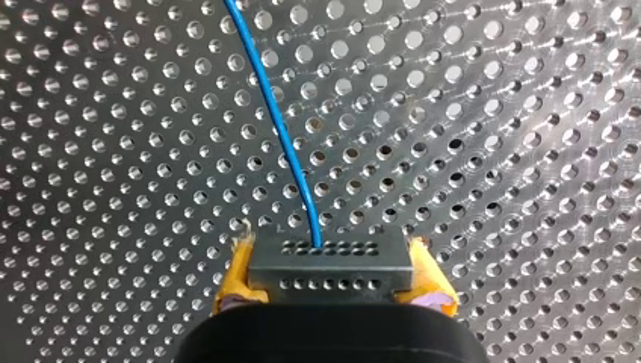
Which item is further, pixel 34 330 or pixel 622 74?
pixel 34 330

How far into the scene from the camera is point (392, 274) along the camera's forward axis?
11.0cm

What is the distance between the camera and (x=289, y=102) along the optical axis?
26.4 cm

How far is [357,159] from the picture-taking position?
0.271m

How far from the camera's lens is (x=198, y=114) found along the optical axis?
27.5 cm

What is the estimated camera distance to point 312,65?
0.255 metres

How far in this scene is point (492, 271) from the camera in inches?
11.15

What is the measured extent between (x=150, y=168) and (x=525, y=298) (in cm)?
25.1

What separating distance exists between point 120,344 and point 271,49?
252 mm

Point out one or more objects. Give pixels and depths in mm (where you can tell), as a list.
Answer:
- blue cable (280, 127)
- black connector (330, 266): 109 mm

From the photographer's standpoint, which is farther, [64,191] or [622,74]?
[64,191]

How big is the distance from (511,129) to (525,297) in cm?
10.8

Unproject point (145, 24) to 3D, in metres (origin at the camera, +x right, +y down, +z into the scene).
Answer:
(-0.101, -0.097, 0.261)

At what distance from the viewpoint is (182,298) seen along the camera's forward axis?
32.5 cm

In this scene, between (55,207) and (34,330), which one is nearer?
(55,207)

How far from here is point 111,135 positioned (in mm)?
288

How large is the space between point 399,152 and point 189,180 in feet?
0.439

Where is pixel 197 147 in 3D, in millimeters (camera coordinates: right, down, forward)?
(-78, -29, 283)
